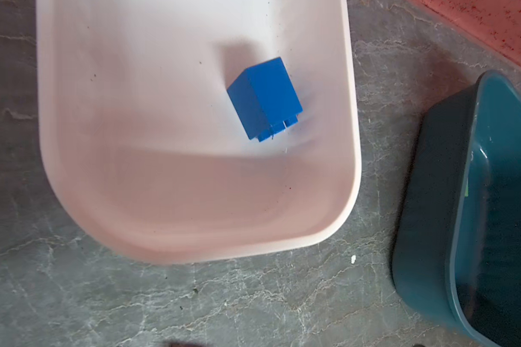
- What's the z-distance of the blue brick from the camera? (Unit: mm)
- 190 millimetres
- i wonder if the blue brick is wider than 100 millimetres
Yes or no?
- No
